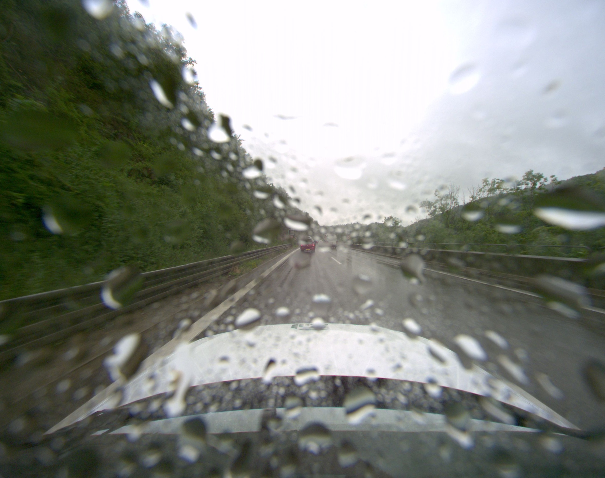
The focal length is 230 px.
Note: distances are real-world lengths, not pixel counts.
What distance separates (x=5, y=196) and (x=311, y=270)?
22445 mm

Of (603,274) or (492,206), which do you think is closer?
(603,274)

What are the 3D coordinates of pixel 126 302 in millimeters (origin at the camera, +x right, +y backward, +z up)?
(-3261, -4100, -1165)

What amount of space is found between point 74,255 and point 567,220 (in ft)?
80.7

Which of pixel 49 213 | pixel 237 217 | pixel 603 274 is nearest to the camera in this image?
pixel 49 213

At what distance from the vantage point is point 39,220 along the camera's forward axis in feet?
16.5

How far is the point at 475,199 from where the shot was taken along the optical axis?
2690cm

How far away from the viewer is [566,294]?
6.03m

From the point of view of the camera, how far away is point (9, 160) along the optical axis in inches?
176

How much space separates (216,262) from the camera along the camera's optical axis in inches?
320

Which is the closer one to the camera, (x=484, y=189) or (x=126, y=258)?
(x=126, y=258)

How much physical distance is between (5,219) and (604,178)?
29.7 m

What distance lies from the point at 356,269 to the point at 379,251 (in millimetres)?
22822

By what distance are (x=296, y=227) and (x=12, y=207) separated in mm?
42396

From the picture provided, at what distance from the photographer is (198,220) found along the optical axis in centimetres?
1069

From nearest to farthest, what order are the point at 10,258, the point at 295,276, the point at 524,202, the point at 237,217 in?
1. the point at 10,258
2. the point at 237,217
3. the point at 524,202
4. the point at 295,276

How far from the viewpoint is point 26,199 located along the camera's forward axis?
4367 mm

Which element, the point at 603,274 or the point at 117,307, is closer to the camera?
the point at 117,307

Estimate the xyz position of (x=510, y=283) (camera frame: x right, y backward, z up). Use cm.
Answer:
(688, -766, -152)

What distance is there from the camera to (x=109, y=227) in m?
6.14

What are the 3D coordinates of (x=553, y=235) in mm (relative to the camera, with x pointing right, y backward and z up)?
(15882, -14598, 146)

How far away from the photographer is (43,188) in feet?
16.7

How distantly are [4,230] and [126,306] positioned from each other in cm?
281
